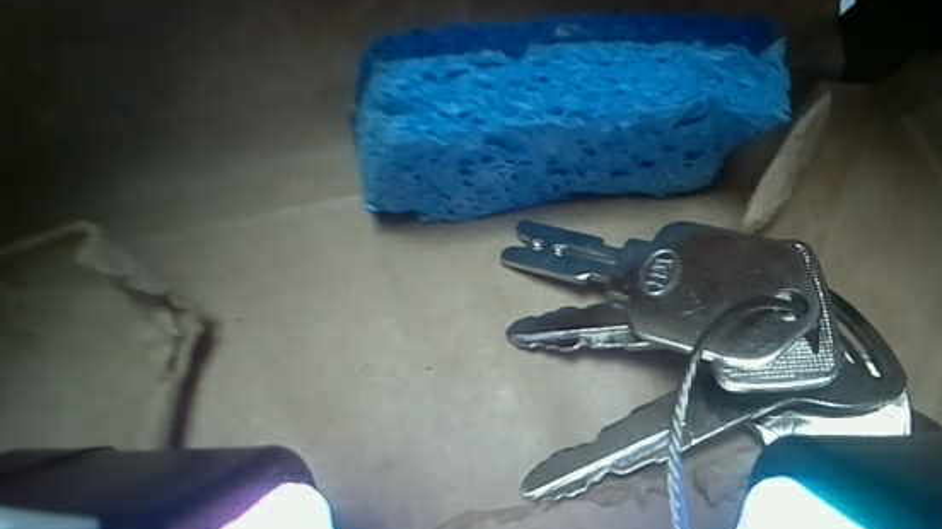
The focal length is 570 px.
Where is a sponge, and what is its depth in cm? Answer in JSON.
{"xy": [483, 120], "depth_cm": 8.4}
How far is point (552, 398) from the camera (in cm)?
9.1
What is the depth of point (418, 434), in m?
0.087
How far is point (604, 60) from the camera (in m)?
0.088
